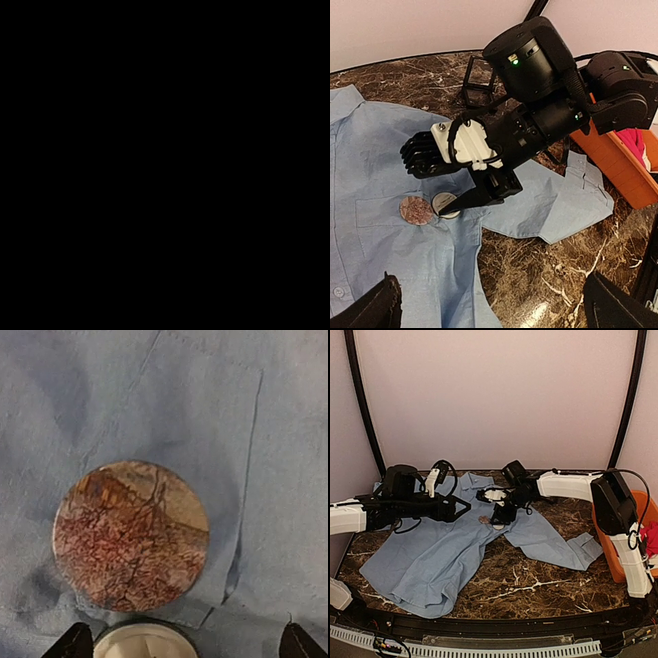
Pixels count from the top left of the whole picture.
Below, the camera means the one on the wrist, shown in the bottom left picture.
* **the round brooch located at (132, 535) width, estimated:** 4.4 centimeters
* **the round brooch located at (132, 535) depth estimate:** 9.1 centimeters
